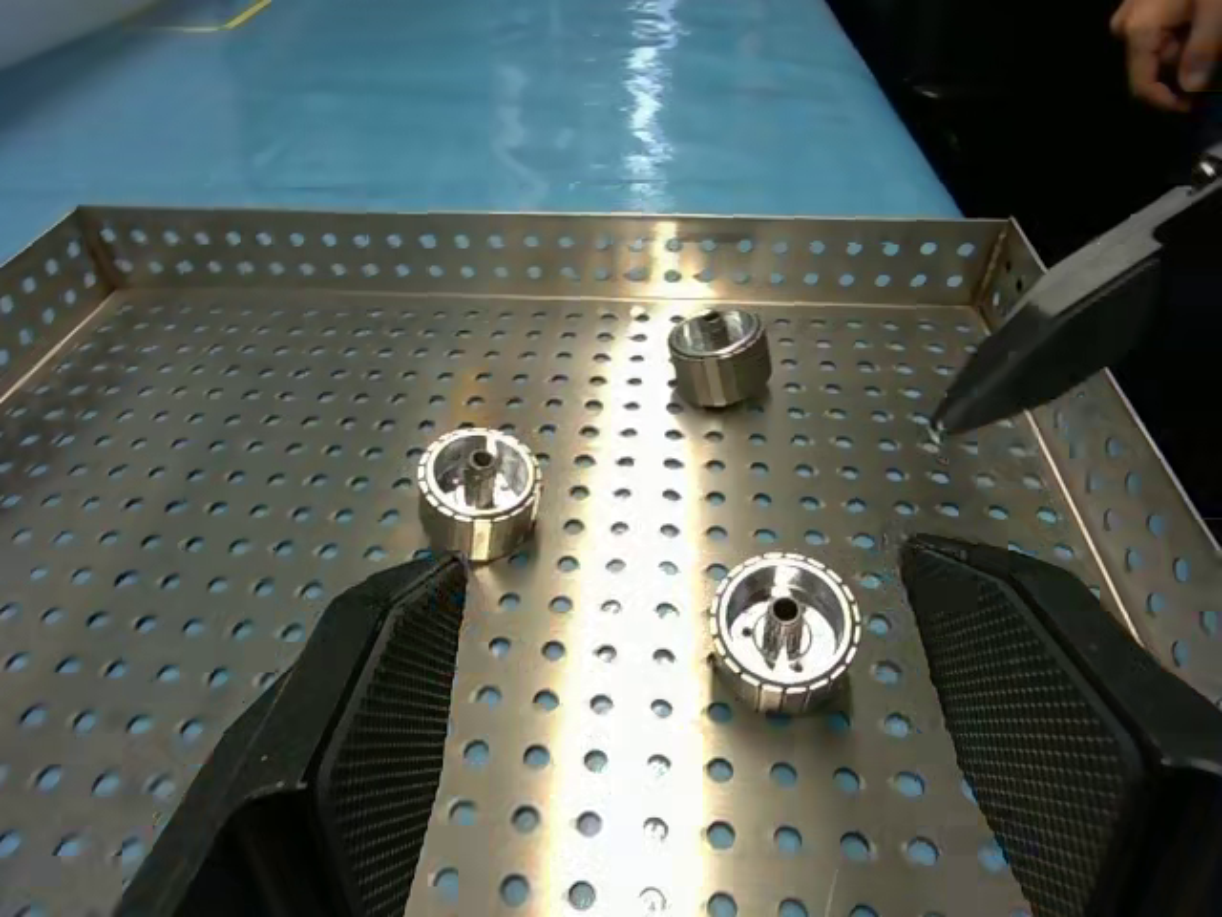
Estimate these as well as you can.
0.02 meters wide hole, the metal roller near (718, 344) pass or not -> No.
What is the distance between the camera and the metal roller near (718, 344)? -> 0.272 meters.
